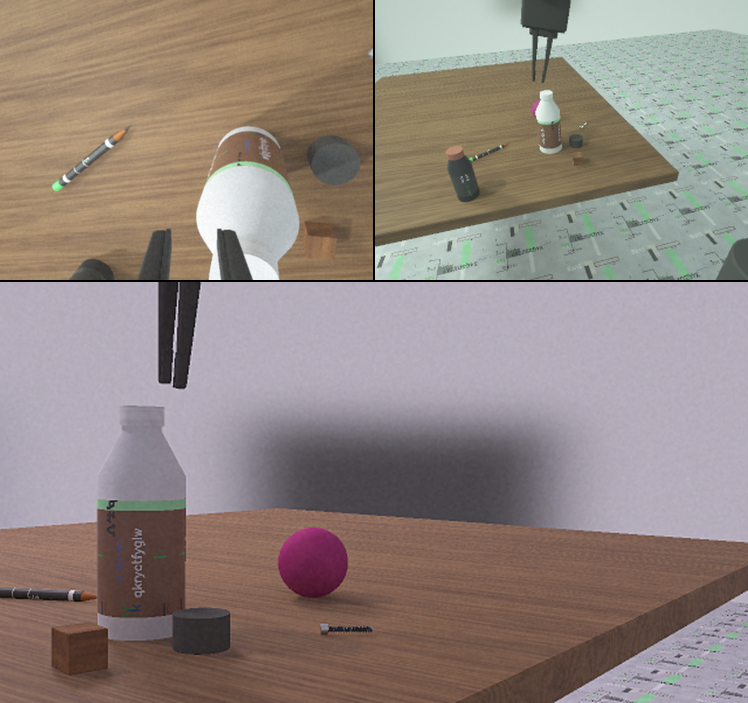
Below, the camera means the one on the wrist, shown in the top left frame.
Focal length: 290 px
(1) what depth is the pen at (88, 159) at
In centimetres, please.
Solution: 29.7 centimetres
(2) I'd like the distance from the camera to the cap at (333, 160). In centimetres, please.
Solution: 23.3 centimetres
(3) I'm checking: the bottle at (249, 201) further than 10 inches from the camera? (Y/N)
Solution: N
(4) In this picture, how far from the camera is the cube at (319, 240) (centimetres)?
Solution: 25.4 centimetres
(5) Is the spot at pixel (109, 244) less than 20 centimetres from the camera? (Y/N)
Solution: N
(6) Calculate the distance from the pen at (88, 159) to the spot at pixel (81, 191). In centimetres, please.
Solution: 4.7 centimetres
